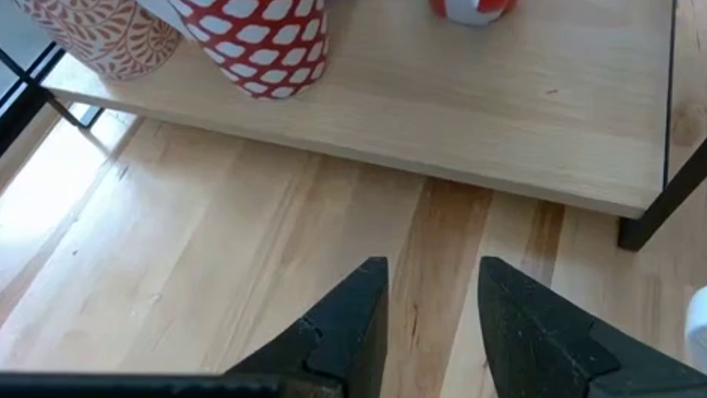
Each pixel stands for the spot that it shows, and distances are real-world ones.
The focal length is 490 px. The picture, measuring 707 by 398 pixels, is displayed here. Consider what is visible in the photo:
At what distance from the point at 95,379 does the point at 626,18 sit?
0.35 metres

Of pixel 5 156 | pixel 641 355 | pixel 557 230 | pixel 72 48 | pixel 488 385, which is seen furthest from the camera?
pixel 5 156

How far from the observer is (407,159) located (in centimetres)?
27.5

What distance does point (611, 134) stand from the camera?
258 mm

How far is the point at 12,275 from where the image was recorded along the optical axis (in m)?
0.34

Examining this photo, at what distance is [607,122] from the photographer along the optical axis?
262 mm

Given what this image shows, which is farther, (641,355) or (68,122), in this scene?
(68,122)

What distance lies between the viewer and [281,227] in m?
0.32

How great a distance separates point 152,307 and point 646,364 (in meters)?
0.30

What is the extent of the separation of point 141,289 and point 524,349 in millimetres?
286

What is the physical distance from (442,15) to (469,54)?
0.123 feet

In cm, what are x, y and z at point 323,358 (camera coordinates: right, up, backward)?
(-0.4, -2.0, -6.3)

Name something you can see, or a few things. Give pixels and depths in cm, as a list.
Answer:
- raised wooden board [514, 99]: 28.1 cm

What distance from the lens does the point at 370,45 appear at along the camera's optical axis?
0.32 metres

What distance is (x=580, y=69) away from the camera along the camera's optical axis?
0.929 feet

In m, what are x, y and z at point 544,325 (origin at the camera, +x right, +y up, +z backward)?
(0.029, -0.019, -0.070)

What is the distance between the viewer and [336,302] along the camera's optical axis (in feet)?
0.27

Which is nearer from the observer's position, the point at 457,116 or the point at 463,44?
the point at 457,116
